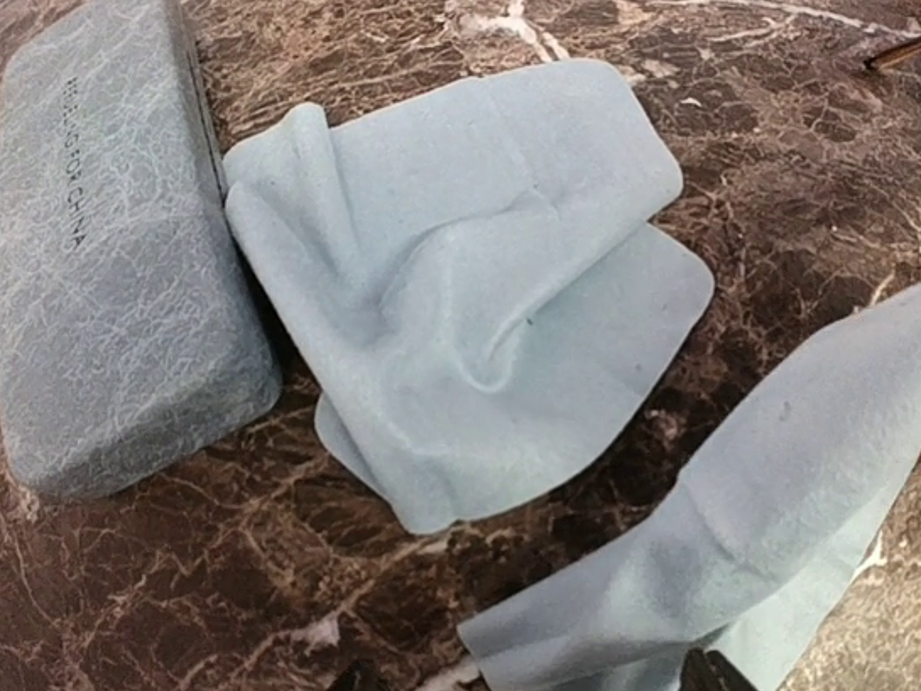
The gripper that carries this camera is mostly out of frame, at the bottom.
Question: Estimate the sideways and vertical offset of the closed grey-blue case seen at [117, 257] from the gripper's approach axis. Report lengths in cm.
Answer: left: 8.8 / up: 6.9

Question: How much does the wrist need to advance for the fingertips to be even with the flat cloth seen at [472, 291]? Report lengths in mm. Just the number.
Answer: 57

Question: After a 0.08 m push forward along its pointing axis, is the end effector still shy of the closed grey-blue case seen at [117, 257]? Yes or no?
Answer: no

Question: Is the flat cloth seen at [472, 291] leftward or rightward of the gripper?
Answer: left

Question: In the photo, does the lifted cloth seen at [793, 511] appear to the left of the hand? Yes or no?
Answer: no

